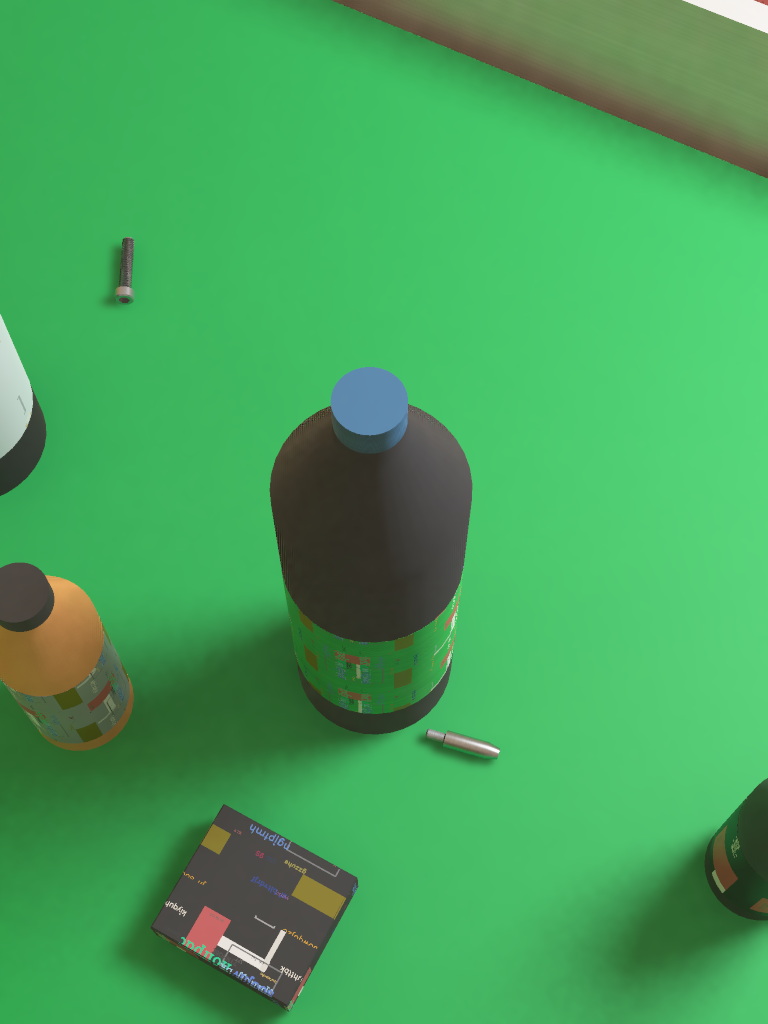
1. Width of the box greater than 16 cm? Answer yes or no.
No.
2. In terms of distance to the camera, which is greater: the bolt or the box? Use a full sentence.
Depth comparison of the bolt and the box: the farther is the bolt.
